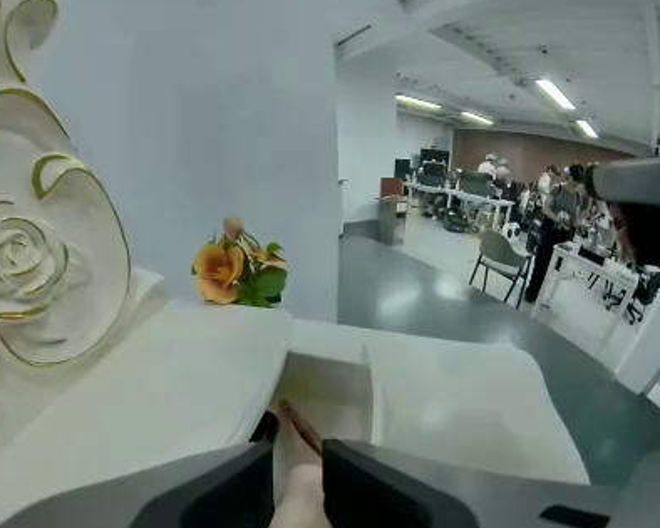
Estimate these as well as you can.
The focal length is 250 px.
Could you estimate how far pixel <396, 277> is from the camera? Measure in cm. 263.1cm
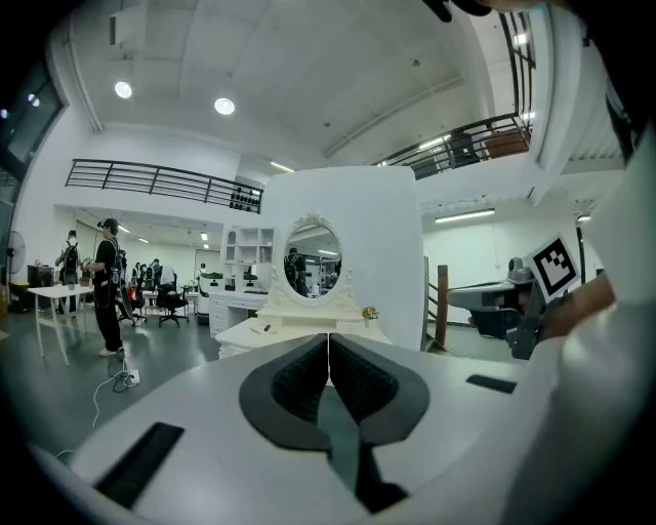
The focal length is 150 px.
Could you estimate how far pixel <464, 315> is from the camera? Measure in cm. 267.7cm
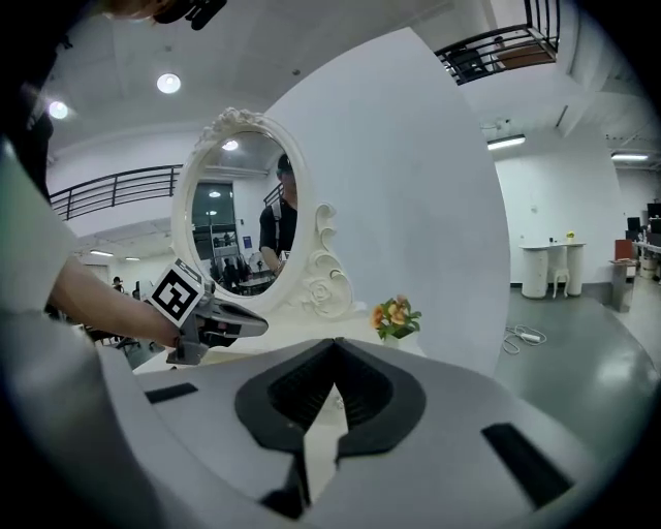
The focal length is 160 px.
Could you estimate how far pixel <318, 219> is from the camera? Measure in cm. 40.0cm
